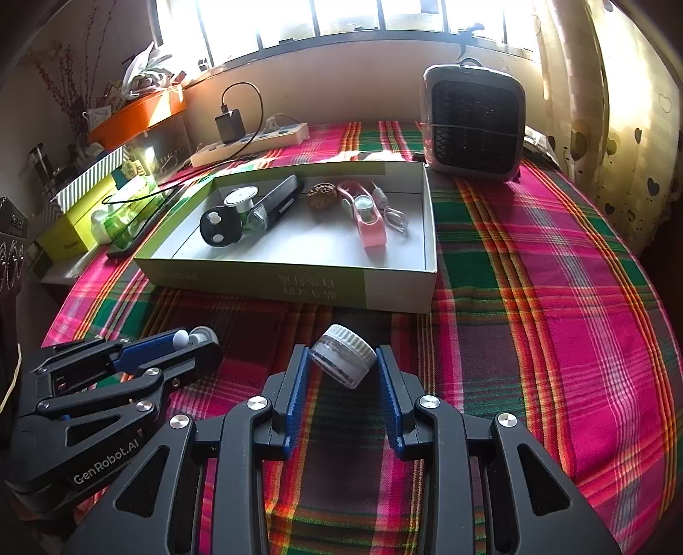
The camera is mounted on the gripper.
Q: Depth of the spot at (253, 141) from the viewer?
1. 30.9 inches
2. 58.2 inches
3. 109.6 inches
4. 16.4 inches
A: 4.
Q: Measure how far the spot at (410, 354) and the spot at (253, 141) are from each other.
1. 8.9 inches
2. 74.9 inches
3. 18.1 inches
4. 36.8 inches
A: 3.
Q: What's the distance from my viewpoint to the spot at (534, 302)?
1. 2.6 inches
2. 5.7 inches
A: 2.
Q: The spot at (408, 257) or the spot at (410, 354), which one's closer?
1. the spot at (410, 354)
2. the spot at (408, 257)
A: 1.
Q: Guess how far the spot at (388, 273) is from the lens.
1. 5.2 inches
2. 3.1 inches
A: 1.
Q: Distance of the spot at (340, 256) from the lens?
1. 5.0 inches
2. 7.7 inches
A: 2.
